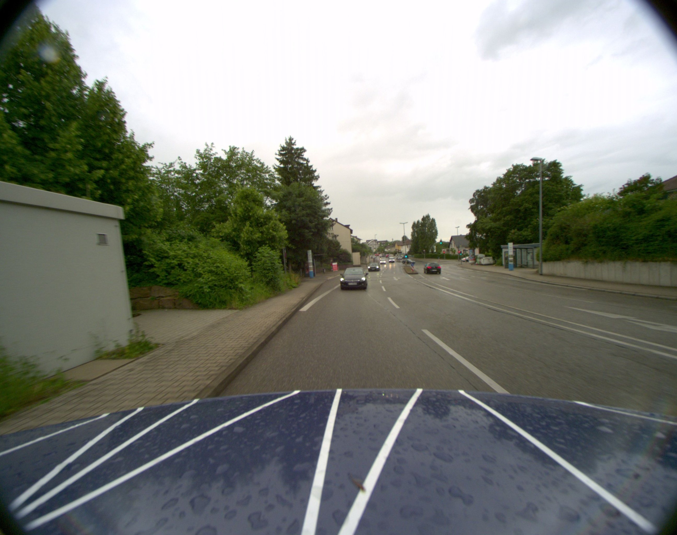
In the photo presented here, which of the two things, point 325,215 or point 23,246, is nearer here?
point 23,246

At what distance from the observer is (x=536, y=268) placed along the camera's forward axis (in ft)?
93.4

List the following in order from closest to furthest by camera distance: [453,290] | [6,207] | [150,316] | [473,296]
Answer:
[6,207]
[150,316]
[473,296]
[453,290]

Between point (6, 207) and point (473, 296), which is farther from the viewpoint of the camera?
point (473, 296)

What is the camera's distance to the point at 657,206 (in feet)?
41.5

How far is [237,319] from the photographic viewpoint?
7475mm

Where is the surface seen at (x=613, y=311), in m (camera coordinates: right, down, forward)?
(8.93, 1.34, 7.75)

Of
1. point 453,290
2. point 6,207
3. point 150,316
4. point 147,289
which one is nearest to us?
point 6,207

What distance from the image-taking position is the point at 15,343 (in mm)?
3142

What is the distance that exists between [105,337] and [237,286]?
4.82 m

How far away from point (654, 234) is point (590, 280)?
4.93 m

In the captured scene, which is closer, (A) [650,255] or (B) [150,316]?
(B) [150,316]

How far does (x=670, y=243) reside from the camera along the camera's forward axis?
11.4 m

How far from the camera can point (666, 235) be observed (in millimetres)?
11515

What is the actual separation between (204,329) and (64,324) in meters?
2.91

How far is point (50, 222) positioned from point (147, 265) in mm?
5989

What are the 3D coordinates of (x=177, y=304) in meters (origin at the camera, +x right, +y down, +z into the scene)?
(-5.62, 1.20, 8.26)

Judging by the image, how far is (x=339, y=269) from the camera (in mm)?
48495

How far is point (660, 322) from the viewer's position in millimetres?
6323

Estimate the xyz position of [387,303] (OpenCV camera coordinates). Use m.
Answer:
(2.07, 1.46, 10.39)

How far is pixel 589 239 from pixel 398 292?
45.3ft

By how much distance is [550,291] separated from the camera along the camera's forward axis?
13.1 m

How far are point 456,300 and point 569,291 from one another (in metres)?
7.57
